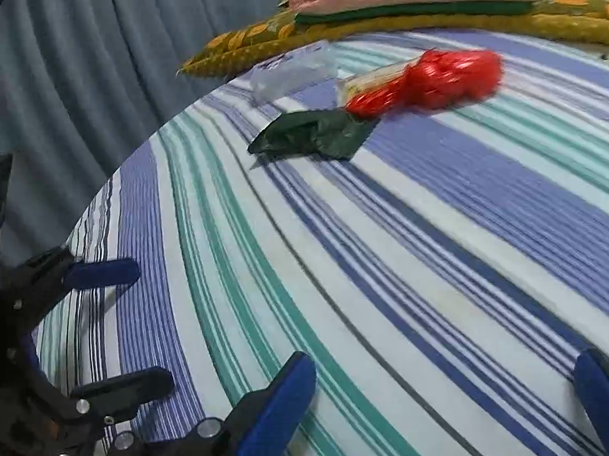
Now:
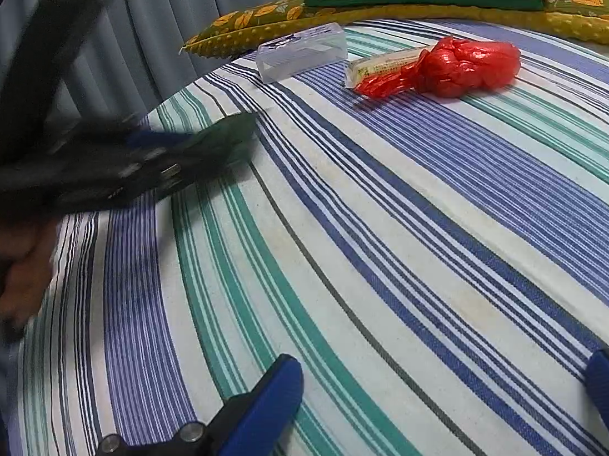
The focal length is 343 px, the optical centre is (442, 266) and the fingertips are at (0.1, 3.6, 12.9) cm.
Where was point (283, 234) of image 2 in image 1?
[282, 250]
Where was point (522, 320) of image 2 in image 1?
[506, 320]
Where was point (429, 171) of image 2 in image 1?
[416, 181]
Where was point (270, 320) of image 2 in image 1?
[272, 328]
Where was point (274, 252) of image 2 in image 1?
[274, 266]
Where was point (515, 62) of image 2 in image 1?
[498, 69]
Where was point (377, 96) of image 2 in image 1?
[366, 112]
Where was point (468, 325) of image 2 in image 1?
[453, 325]
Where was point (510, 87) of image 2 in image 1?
[494, 94]
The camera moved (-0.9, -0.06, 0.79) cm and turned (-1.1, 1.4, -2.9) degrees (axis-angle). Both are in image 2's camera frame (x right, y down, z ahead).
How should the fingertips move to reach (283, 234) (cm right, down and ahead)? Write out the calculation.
Match in image 1: (282, 250)
Lens distortion: too large to triangulate
Depth ≈ 15.0 cm
Right of the camera ≈ -7.6 cm
Down from the camera ≈ -1.5 cm
Offset = (right, down, depth) − fingertips = (-7.6, -1.5, 15.0) − (0.1, 3.6, 12.9) = (-7.7, -5.1, 2.1) cm
Between the fingers? no
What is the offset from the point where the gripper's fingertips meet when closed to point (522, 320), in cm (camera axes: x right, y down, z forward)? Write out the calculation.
Match in image 1: (506, 320)
Lens distortion: small
With the camera's turn undone = (506, 320) rotated by (1.1, -1.4, 2.9) degrees = (495, 316)
Parallax in x = 495 − 522 = -27 px
Pixels from centre = 495 − 442 = 53 px
Depth = (focal length × move right − pixels from centre × move ahead) / parallax = (343 × (-0.9) − 53 × 0.79) / (-27) = (-308.7 − 41.87) / (-27) = -350.57 / (-27) = 13.0 cm
Right of the camera = (x − centre x) × depth / focal length = (522 − 442) × 13.0 / 343 = 3.0 cm
Down from the camera = (y − centre y) × depth / focal length = (320 − 266) × 13.0 / 343 = 2.0 cm
Offset = (right, down, depth) − fingertips = (3.0, 2.0, 13.0) − (0.1, 3.6, 12.9) = (2.9, -1.6, 0.1) cm
Between the fingers? maybe
